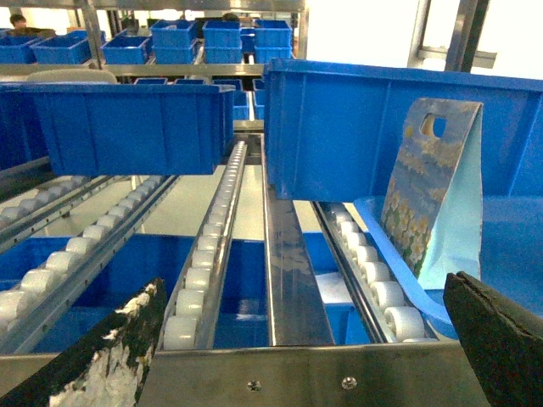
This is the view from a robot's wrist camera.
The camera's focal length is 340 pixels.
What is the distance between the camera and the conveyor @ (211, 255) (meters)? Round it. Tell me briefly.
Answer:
Estimated at 0.37 m.
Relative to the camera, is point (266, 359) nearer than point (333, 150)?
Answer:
Yes
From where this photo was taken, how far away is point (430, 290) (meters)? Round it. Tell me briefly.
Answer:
Approximately 0.29 m.
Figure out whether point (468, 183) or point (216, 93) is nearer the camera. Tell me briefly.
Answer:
Closer: point (468, 183)
